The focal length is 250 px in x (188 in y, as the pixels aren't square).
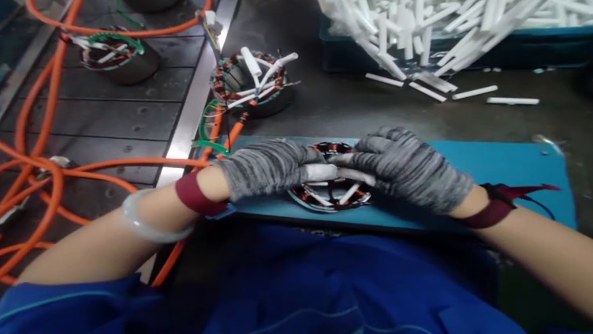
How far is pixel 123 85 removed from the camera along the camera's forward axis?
0.48 m

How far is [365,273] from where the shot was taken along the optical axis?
319mm

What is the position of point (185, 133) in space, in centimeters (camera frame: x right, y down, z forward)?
(-19.4, -7.8, 42.4)

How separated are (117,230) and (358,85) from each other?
402mm

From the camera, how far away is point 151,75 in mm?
474

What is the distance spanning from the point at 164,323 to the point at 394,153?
1.116 feet

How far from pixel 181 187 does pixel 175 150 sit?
24.6cm

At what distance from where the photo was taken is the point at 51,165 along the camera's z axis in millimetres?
414

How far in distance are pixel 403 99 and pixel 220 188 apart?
0.33 metres

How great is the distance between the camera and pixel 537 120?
0.36 m

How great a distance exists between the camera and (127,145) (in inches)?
17.75

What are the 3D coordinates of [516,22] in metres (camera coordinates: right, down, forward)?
(0.241, -0.210, 0.256)

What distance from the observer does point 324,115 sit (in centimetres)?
39.1

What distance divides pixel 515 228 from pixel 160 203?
0.31 meters

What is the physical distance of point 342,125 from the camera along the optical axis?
15.00 inches

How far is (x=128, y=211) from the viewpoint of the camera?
220mm

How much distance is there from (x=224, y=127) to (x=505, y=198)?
378 mm

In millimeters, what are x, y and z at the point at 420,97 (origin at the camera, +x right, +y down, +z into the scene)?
(193, -143, 377)
